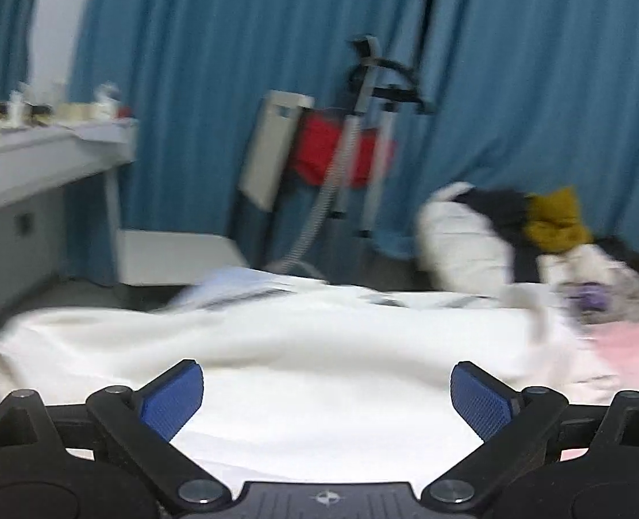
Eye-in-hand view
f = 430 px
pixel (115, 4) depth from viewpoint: 1.6 m
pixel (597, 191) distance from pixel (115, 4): 2.3 m
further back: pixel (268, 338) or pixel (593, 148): pixel (593, 148)
